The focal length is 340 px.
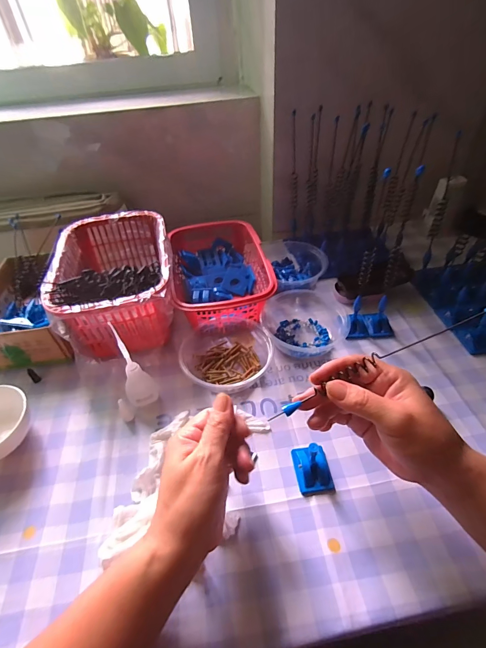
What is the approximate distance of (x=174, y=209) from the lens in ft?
2.393

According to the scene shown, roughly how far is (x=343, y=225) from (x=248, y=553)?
50.8 cm

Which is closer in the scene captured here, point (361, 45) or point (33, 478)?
point (33, 478)

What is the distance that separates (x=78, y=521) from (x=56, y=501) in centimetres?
3.5

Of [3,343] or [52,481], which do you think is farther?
[3,343]

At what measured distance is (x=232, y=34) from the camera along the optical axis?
62.9cm

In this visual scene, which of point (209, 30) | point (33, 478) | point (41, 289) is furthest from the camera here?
point (209, 30)

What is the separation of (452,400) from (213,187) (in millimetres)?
631

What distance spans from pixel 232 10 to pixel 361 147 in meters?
0.352

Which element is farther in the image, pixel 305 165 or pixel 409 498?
pixel 305 165

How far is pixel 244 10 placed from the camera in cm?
60.1

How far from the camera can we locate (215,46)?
0.642 meters

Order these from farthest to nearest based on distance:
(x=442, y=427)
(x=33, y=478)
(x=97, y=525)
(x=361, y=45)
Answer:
(x=361, y=45)
(x=33, y=478)
(x=97, y=525)
(x=442, y=427)

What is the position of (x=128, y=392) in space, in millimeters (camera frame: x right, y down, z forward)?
(-135, 81, 398)

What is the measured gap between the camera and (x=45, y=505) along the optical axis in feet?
1.122

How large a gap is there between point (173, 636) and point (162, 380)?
0.832ft

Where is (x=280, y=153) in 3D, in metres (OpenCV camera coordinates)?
(0.062, -0.284, 0.560)

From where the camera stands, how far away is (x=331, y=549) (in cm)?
30.2

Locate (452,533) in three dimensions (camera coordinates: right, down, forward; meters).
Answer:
(0.189, 0.189, 0.303)

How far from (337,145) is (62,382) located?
1.772ft

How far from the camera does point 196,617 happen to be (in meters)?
0.274

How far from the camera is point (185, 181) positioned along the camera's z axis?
772 mm

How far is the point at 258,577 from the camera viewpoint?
0.289 m
